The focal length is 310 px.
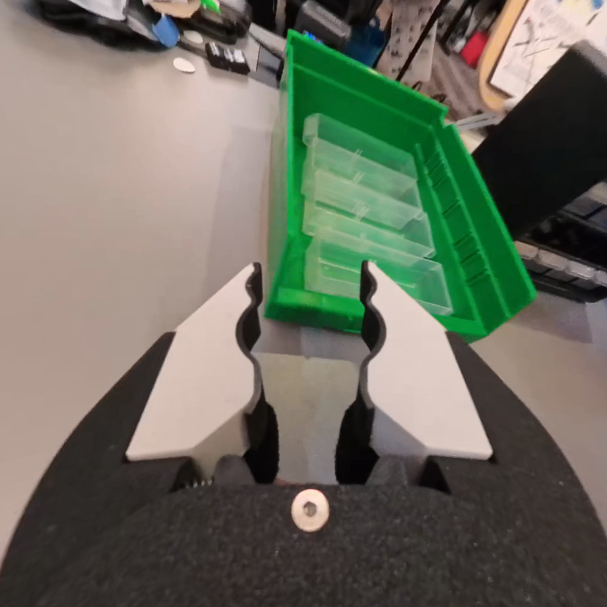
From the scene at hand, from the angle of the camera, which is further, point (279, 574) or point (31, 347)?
point (31, 347)

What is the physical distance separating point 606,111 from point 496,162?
0.11 metres

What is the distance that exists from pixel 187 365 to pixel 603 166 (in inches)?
15.11

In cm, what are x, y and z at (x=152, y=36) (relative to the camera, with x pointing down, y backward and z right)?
(-31.6, -36.3, -17.7)

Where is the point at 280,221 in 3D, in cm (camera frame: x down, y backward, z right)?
(-5.6, -20.9, -1.5)

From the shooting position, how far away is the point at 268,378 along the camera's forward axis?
0.767 ft

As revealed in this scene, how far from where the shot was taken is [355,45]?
5.871 feet

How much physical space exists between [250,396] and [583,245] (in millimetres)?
481

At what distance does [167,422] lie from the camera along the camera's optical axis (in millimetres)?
69

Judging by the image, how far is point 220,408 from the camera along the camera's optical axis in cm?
7.2

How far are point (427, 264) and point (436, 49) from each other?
4.40 meters

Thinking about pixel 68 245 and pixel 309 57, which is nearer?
pixel 68 245

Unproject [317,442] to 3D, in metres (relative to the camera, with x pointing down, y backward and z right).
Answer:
(0.101, -0.225, 0.011)

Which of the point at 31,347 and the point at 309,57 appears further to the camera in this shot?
the point at 309,57

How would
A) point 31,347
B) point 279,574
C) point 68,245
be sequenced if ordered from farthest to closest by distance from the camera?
point 68,245 → point 31,347 → point 279,574

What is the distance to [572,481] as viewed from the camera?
0.06 metres

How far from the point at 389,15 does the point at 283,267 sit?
282.8 cm

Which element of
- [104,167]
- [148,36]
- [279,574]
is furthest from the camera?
[148,36]

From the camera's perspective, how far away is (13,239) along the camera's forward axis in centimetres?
21.7

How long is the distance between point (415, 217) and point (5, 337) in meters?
0.37

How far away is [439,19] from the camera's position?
4.12 metres

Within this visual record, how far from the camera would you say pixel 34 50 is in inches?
12.09

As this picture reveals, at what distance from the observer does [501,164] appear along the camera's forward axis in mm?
370
